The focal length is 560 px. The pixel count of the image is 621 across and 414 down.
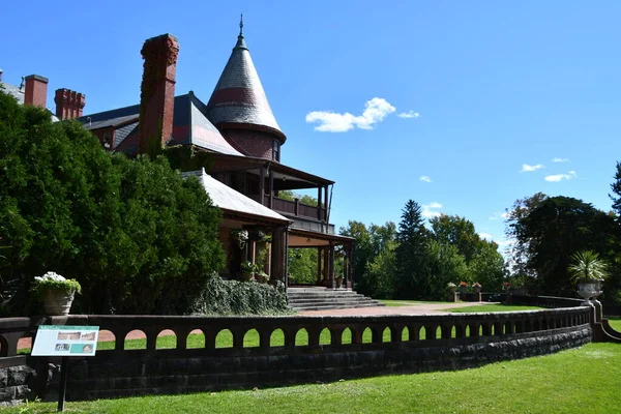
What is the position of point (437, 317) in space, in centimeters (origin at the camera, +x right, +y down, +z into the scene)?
(205, 178, 905)

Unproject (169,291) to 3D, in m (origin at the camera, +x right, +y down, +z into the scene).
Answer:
(-3.57, 2.13, 14.12)

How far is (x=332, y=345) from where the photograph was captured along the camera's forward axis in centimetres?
790

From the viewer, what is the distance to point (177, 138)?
82.4ft

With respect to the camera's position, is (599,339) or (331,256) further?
(331,256)

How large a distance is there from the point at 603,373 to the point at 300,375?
225 inches

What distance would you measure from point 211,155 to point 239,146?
5.03m

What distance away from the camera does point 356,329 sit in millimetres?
8211

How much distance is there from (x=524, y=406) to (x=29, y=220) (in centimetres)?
841

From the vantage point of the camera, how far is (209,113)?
29.7 metres

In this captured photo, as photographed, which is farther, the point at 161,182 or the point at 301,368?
the point at 161,182

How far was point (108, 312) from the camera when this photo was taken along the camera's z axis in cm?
1253

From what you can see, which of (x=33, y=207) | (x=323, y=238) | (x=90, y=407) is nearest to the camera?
(x=90, y=407)

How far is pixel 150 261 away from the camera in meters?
12.9

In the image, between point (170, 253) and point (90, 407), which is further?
point (170, 253)

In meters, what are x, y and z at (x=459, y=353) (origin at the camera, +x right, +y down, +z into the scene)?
(2.50, 2.46, 9.41)

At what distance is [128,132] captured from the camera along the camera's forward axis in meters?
29.1

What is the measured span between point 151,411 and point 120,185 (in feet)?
25.9

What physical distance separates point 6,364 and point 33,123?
20.4 feet

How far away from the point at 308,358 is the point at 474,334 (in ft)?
11.9

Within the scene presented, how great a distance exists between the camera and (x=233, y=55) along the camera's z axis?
3170cm

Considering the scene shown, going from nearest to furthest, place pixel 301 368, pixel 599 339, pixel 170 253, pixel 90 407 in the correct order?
pixel 90 407
pixel 301 368
pixel 170 253
pixel 599 339

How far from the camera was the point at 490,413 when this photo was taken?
6.29 metres
